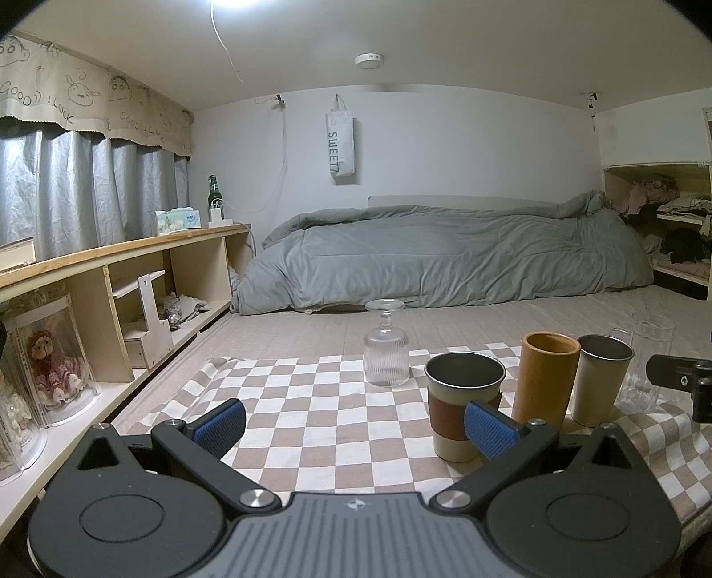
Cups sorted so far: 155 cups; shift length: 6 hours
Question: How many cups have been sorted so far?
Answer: 155 cups

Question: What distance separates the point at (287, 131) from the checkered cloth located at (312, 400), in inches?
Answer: About 54.0 inches.

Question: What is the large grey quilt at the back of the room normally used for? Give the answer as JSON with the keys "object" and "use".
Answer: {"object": "grey quilt", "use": "keeping warm in bed"}

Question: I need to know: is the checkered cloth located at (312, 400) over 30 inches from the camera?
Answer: No.

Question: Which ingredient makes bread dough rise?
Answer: Yeast

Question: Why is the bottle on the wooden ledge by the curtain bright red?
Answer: It isn't red; it's green.

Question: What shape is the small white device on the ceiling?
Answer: It is round, like a flat disc.

